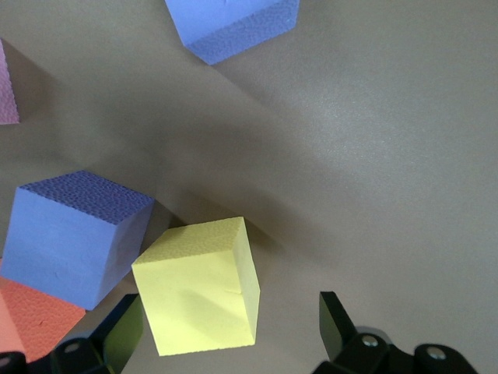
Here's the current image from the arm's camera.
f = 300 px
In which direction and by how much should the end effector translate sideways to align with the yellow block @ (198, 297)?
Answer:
left: 0.019 metres
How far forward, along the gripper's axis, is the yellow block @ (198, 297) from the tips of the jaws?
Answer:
0.006 metres
